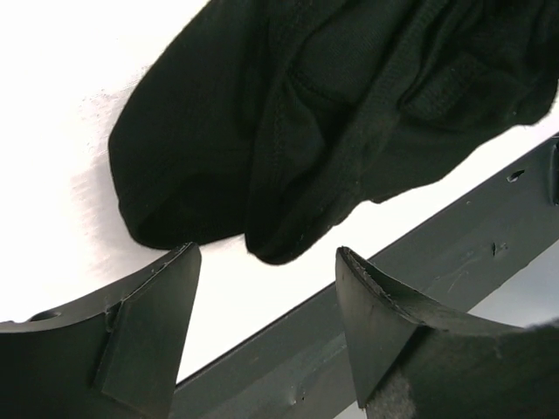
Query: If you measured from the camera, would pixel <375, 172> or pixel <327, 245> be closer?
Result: Pixel <375, 172>.
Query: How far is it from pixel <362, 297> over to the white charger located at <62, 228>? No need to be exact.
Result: No white charger visible.
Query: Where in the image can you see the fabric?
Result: <349, 106>
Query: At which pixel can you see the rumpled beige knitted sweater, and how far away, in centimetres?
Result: No rumpled beige knitted sweater in view.
